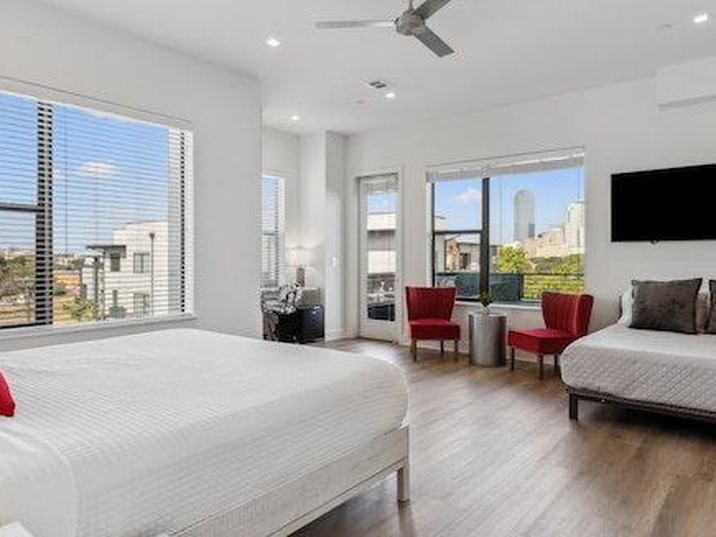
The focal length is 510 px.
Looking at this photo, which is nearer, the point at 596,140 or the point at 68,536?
the point at 68,536

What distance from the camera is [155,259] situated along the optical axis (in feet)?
13.8

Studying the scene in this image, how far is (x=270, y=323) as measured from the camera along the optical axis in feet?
20.6

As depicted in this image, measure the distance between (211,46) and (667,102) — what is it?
13.2ft

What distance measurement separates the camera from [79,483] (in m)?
1.30

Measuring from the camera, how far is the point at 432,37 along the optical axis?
3246mm

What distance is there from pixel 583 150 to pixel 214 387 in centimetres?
474

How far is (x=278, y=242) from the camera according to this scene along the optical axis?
6.89 meters

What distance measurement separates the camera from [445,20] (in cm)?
365

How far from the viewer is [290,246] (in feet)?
22.9

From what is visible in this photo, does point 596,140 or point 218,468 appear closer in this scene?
point 218,468

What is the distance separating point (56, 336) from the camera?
3.50m

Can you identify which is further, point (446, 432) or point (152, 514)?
point (446, 432)

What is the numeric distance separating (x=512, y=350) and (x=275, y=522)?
13.2 ft

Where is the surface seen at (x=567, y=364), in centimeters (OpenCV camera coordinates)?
(152, 70, 381)

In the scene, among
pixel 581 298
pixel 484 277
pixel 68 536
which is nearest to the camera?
pixel 68 536

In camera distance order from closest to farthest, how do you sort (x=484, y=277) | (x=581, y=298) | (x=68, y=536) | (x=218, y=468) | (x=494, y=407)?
(x=68, y=536), (x=218, y=468), (x=494, y=407), (x=581, y=298), (x=484, y=277)

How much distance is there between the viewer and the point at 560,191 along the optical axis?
5.66 meters

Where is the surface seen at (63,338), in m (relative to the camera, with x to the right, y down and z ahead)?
(-2.11, 0.50, 3.55)

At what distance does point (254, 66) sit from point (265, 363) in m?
3.10

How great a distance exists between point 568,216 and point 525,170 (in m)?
0.68

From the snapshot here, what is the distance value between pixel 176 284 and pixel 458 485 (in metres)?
2.84

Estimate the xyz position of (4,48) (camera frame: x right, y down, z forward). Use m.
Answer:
(-2.29, -1.42, 3.15)
